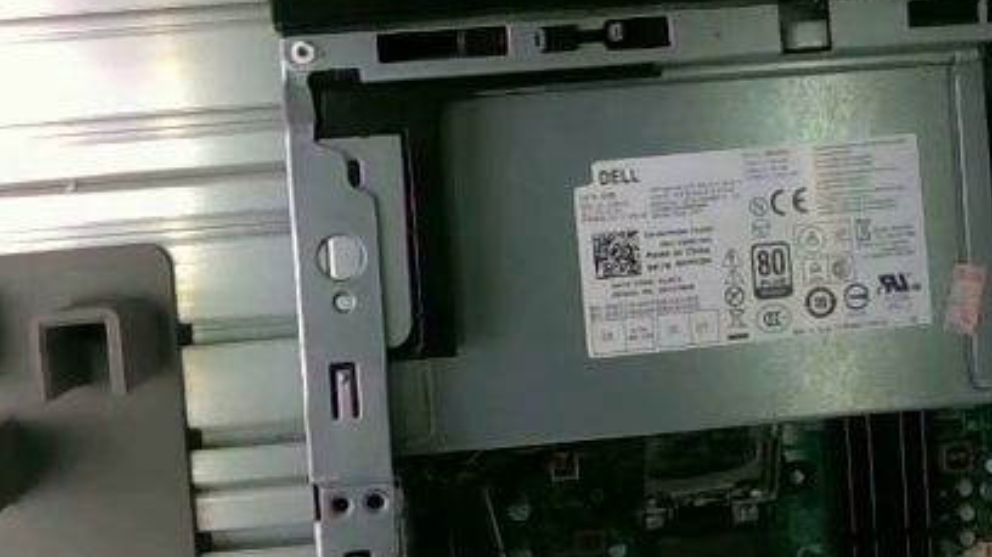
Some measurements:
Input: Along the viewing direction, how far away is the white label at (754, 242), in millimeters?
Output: 211
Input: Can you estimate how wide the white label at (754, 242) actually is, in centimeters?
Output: 4.2
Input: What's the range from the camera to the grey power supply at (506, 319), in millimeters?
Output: 209
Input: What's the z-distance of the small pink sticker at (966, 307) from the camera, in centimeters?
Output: 21.3
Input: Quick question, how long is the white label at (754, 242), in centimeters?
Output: 7.7
